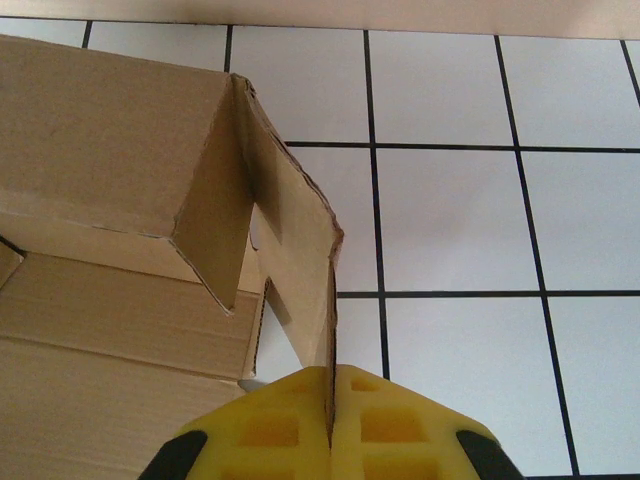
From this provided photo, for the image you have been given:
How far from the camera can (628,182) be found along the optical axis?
0.265 metres

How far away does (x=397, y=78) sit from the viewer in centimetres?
28.0

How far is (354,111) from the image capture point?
270 millimetres

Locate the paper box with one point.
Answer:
[100,120]

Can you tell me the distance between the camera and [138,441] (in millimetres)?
205

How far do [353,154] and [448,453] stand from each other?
0.222 metres

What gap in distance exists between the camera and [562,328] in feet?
0.766

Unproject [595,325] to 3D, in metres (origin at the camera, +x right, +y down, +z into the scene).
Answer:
(0.166, 0.049, 0.235)

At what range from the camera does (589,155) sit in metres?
0.270

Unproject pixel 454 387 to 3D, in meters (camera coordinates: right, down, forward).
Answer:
(0.076, 0.080, 0.220)

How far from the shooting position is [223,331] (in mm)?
223

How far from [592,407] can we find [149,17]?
0.379 meters

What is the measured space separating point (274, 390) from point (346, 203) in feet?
0.597

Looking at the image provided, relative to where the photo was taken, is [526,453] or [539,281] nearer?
[526,453]

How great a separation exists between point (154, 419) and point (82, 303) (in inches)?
3.04

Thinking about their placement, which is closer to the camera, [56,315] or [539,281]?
[56,315]

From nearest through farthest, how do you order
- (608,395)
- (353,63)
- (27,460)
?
(27,460), (608,395), (353,63)

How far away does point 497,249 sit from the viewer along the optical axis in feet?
0.807
